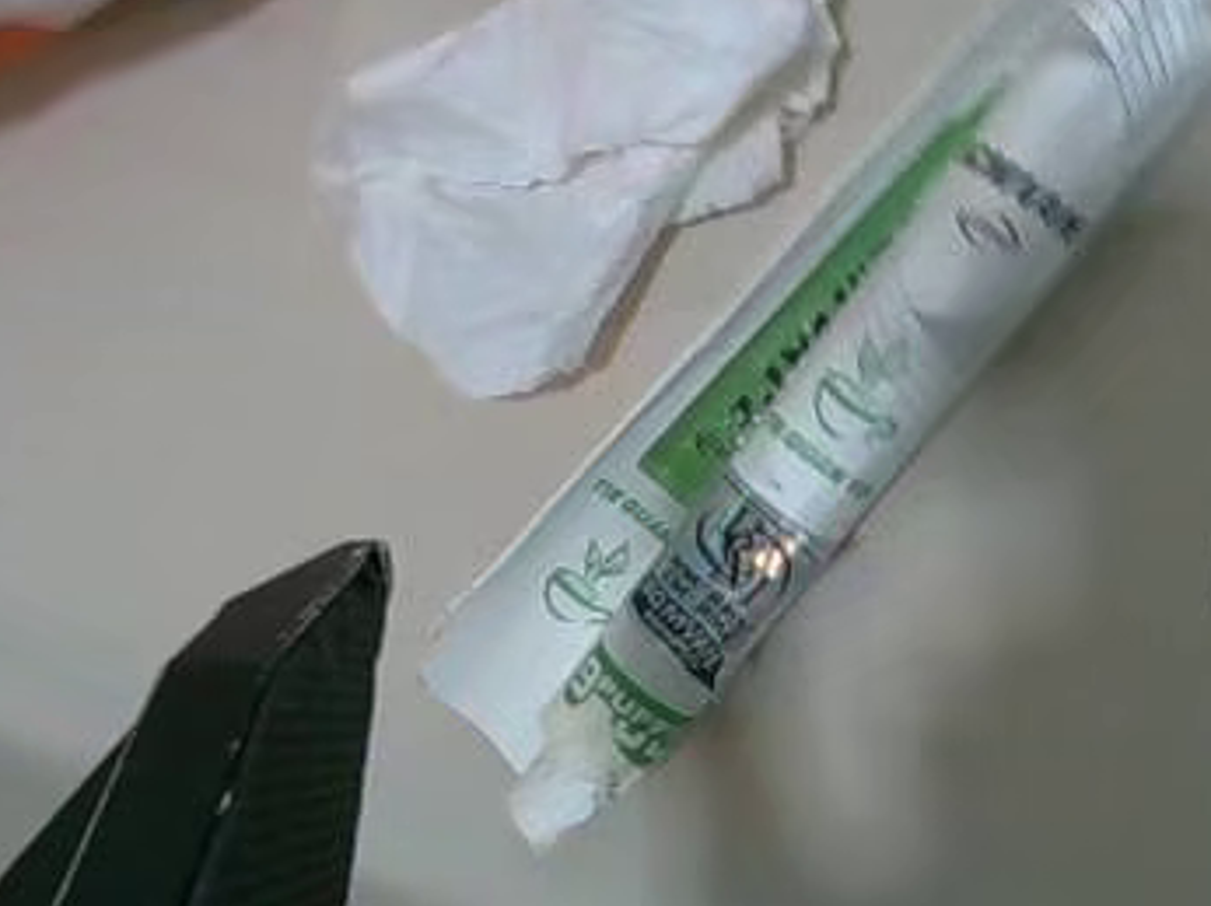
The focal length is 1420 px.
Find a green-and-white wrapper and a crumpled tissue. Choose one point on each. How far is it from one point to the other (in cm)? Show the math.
Green-and-white wrapper: at (855, 341), depth ≈ 16.9 cm
Crumpled tissue: at (572, 145), depth ≈ 20.4 cm
Offset in the image plane ≈ 4.7 cm
Depth offset = 20.4 − 16.9 = 3.5 cm
Distance = √(offset in the image plane² + depth offset²) = √(4.7² + 3.5²) = 5.9 cm
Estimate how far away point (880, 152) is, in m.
0.17
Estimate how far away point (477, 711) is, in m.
0.17
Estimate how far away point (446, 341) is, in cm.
21.1
